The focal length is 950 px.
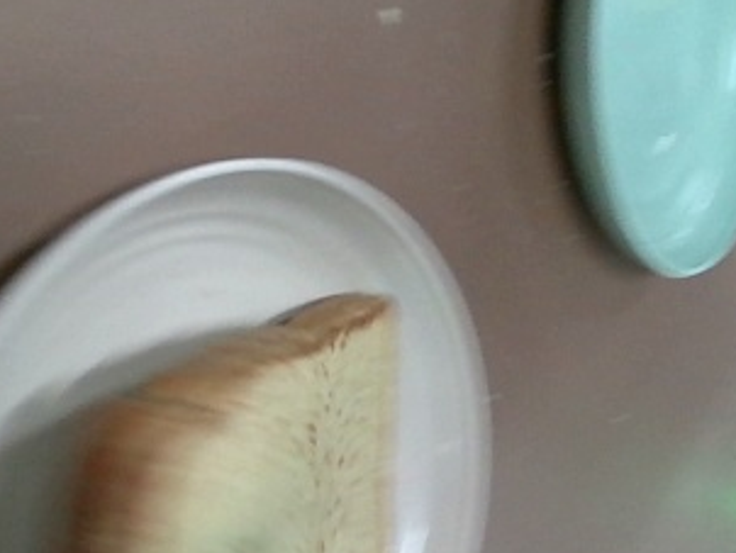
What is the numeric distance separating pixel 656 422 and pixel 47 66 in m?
0.383

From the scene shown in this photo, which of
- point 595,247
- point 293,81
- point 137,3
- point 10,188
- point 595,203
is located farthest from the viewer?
point 595,247

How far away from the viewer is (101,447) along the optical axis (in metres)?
0.203

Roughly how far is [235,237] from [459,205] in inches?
4.56

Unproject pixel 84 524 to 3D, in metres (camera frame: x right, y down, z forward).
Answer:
(-0.061, 0.054, 0.199)

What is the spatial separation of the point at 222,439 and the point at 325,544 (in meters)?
0.056

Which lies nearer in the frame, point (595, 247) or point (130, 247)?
point (130, 247)

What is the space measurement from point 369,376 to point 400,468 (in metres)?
0.052

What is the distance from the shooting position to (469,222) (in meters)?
0.354

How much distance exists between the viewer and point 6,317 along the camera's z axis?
19.4 cm

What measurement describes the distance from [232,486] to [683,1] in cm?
35.7

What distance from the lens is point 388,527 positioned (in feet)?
0.977

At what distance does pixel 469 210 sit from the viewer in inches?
13.91

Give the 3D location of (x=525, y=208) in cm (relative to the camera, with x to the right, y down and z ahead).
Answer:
(6.3, -2.7, 38.4)

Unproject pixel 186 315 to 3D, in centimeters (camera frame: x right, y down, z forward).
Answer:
(-4.8, 1.0, 24.7)

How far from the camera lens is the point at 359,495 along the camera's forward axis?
27.1 cm

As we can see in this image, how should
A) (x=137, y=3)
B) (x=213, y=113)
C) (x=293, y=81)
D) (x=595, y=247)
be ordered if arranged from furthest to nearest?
(x=595, y=247)
(x=293, y=81)
(x=213, y=113)
(x=137, y=3)

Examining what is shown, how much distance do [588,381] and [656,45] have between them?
0.524ft

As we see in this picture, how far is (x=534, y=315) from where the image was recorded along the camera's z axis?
39.6 cm

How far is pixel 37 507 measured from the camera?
0.698 ft

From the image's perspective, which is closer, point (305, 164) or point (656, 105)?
point (305, 164)

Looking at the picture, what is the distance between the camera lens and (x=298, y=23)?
28.1cm

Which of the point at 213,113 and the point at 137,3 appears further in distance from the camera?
the point at 213,113
